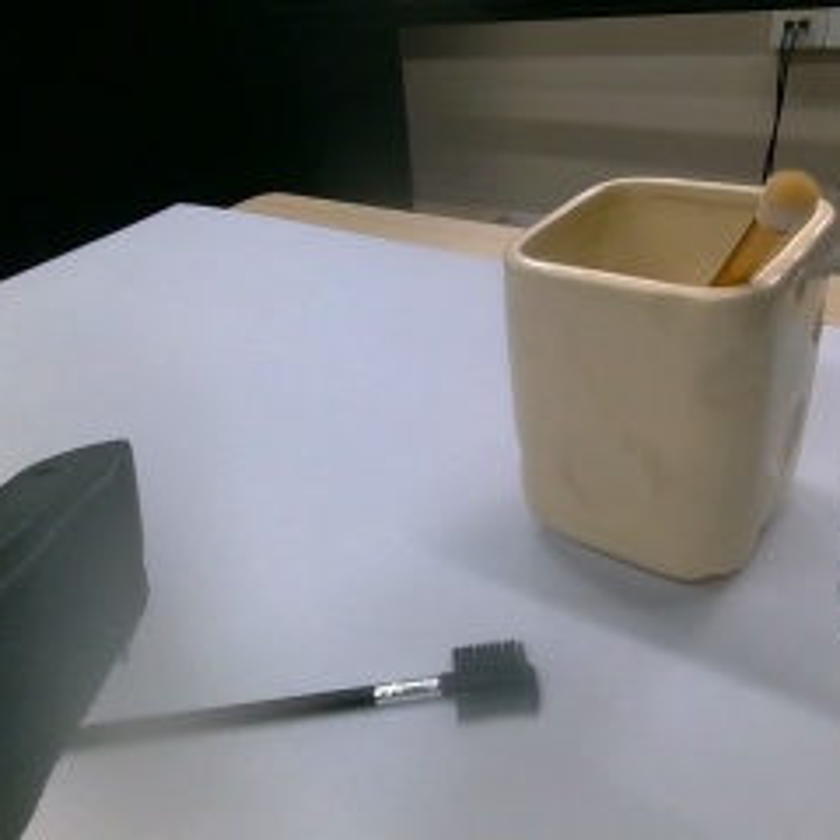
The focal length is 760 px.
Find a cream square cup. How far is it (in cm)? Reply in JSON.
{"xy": [666, 376], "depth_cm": 20.7}
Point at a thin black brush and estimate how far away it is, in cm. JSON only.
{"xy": [386, 694], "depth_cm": 23.4}
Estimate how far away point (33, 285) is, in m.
0.585
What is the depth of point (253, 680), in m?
0.247
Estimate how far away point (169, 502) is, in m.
0.335
